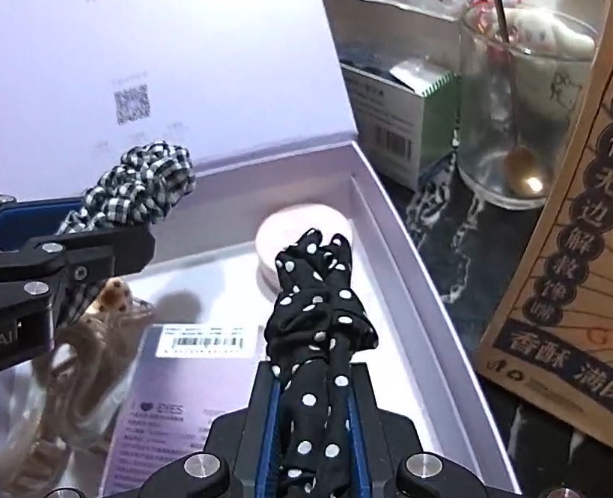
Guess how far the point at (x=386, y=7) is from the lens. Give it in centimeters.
23.8 centimeters
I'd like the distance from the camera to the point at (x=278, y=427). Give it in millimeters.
97 millimeters
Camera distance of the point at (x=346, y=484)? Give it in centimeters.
8.7 centimeters
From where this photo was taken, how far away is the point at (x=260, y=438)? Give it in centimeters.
8.5 centimeters
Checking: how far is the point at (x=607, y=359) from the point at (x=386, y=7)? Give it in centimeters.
21.5 centimeters
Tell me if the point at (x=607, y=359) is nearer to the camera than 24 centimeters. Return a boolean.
true
